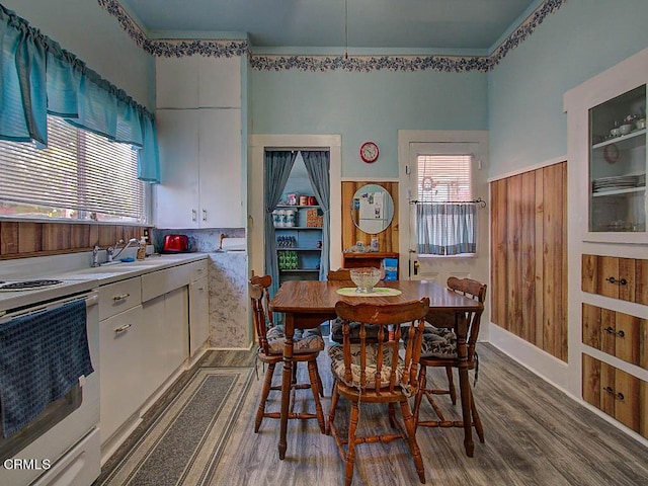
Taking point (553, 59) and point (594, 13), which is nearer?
point (594, 13)

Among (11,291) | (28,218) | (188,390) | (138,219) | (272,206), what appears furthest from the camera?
(272,206)

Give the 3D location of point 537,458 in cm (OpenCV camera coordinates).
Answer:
(111, 112, 179)

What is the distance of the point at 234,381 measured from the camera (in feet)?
8.99

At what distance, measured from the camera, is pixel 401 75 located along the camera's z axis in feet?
12.2

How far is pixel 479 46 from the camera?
3.65 m

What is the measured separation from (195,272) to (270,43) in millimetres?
2482

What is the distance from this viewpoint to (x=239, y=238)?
3.64 meters

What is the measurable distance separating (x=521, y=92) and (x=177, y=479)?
3.85 metres

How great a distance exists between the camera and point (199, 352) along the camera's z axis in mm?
3260

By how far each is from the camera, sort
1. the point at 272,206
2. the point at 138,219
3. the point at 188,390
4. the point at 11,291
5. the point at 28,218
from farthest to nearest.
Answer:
the point at 272,206, the point at 138,219, the point at 188,390, the point at 28,218, the point at 11,291

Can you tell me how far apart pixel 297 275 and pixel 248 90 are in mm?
2857

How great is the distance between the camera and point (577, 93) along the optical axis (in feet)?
7.86

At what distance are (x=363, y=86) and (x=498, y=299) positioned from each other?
2.65m

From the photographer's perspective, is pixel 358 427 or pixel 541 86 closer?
pixel 358 427

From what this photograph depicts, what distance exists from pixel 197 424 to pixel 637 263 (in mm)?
2748

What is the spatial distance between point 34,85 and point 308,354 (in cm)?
213

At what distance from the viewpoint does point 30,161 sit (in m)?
2.01

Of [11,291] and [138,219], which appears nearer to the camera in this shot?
[11,291]

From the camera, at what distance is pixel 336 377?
1.75m

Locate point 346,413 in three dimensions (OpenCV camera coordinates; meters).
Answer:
(0.15, 1.10, 2.23)

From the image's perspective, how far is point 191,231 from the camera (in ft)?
12.1

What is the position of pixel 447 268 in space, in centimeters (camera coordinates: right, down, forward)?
(133, 28, 373)
